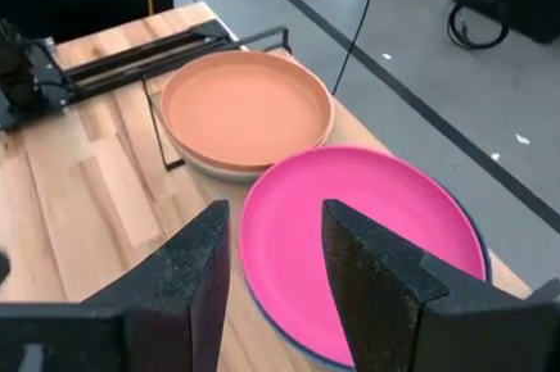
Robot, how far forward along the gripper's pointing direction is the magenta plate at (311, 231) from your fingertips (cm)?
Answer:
21.2 centimeters
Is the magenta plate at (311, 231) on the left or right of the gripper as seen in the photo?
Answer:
Right
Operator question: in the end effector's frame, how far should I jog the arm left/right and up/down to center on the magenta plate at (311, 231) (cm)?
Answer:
Right by 4.8 centimeters and down by 14.1 centimeters
